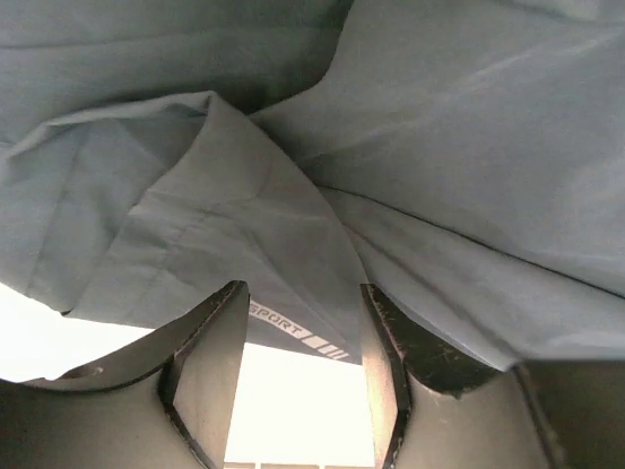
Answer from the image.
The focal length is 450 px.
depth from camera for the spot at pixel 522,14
Approx. 11.0 centimeters.
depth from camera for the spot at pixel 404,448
Approx. 7.6 centimeters.
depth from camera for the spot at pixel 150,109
Approx. 13.3 centimeters.
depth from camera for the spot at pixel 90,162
Approx. 14.9 centimeters.
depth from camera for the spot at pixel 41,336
Approx. 22.1 centimeters.
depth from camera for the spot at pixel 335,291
Approx. 17.8 centimeters.
